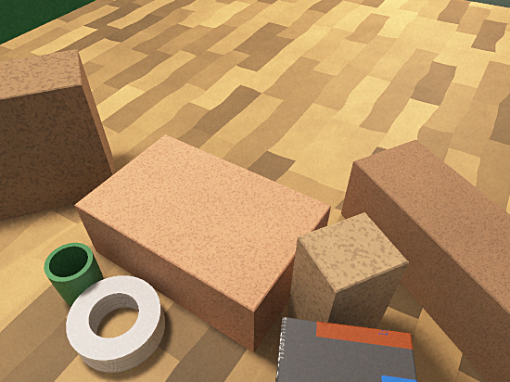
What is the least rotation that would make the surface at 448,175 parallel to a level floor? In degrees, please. 0
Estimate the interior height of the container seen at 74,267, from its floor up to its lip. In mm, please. 30
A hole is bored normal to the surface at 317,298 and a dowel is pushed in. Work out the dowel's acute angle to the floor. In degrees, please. 0
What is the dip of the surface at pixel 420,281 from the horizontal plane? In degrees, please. 90
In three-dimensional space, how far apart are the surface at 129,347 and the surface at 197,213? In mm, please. 93
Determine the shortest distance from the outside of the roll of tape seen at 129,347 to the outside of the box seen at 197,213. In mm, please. 6
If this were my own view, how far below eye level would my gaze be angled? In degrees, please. 44
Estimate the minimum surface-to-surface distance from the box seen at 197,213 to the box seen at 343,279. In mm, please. 6
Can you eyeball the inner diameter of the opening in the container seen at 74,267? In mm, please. 25
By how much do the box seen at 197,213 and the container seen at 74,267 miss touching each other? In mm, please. 12
